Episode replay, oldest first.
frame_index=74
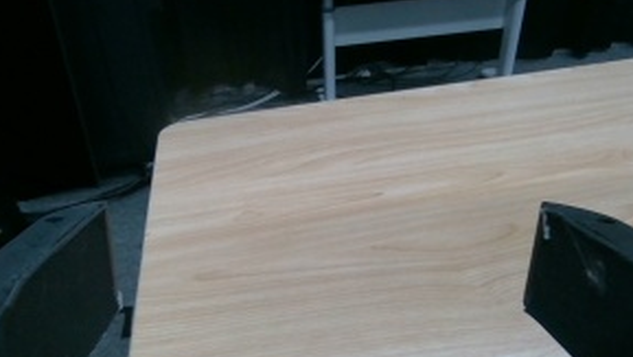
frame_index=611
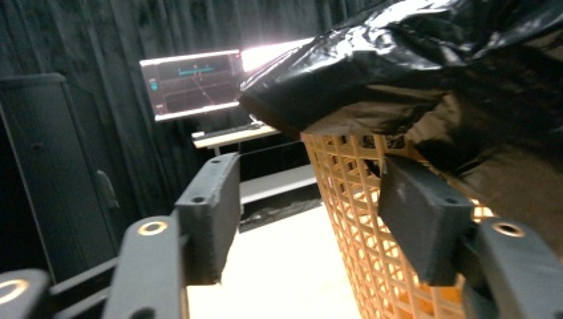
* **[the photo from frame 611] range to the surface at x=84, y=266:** 123 cm
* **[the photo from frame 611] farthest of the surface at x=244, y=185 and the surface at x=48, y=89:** The surface at x=244, y=185
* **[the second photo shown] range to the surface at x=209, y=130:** 191 cm
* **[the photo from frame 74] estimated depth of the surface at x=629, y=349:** 8 cm
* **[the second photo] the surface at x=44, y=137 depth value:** 117 cm
